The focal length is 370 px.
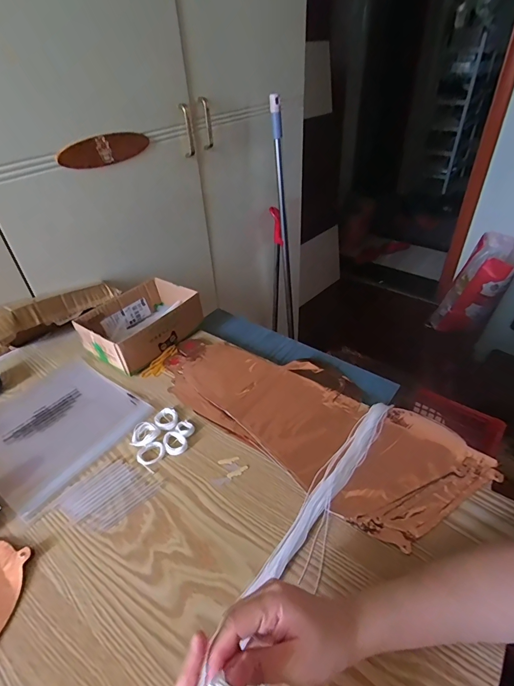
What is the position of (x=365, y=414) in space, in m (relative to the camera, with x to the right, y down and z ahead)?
(0.155, 0.102, 0.523)

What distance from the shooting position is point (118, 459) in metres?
0.489

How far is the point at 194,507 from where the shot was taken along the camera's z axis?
43.3 centimetres

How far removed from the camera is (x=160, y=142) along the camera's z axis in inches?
31.60

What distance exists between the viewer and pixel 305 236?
2.489m

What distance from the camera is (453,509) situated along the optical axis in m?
0.419

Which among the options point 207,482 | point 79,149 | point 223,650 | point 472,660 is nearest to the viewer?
point 223,650

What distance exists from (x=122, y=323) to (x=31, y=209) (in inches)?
10.10

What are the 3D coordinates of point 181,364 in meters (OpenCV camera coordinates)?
(-0.126, 0.036, 0.615)

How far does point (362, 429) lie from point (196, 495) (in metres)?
0.230

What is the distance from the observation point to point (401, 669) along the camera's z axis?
0.313 m

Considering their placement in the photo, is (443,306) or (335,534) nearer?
(335,534)

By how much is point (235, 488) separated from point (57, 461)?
244mm

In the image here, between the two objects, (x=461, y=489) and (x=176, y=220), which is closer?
(x=461, y=489)

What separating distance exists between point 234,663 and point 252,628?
0.024 metres

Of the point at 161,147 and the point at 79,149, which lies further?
the point at 161,147

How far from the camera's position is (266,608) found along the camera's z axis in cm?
25.4

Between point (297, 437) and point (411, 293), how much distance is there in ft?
7.574

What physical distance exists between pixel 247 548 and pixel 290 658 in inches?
5.94

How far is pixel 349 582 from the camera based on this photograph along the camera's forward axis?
0.367m

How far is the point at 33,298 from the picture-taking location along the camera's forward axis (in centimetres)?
70.1

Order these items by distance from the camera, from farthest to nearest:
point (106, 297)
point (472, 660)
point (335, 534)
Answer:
point (106, 297) → point (335, 534) → point (472, 660)

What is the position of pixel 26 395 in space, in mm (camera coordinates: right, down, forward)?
(-369, 85, 594)
